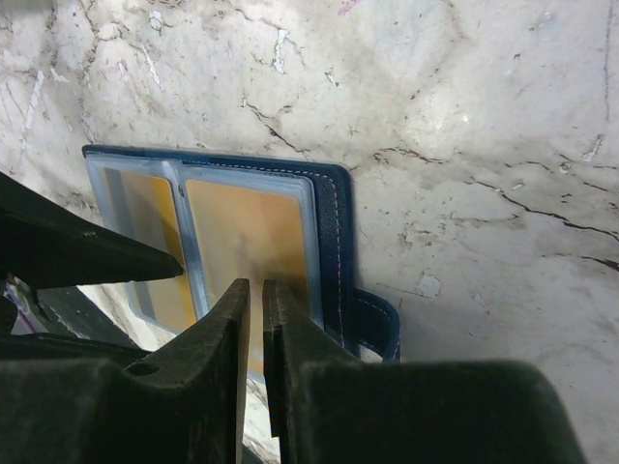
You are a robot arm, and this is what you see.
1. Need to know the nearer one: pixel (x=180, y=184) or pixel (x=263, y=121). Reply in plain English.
Pixel (x=263, y=121), by the look of it.
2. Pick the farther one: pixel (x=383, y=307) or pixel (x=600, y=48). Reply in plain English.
That would be pixel (x=383, y=307).
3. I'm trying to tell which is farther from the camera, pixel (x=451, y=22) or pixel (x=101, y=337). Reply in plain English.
Pixel (x=101, y=337), by depth.
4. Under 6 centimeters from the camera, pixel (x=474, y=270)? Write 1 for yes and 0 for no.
0
